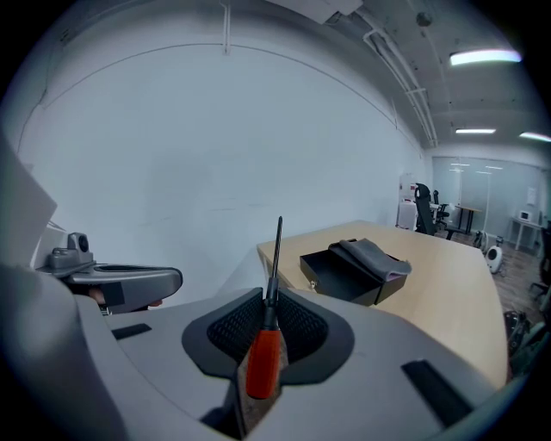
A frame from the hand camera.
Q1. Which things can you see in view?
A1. I can see a screwdriver, a black box, a grey cloth, a wooden table, office chairs and ceiling lights.

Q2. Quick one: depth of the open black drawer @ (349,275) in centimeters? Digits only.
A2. 35.8

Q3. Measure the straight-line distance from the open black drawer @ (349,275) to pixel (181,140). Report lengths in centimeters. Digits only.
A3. 89.9

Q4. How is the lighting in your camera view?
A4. Bright and fairly even indoors

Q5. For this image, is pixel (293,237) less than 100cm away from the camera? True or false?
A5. true

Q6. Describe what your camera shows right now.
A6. A gripper holds a screwdriver with an orange handle near a light wooden table with a black box and a dark grey cloth on it, in a white-walled office.

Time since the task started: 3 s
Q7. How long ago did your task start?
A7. The task started 3 seconds ago.

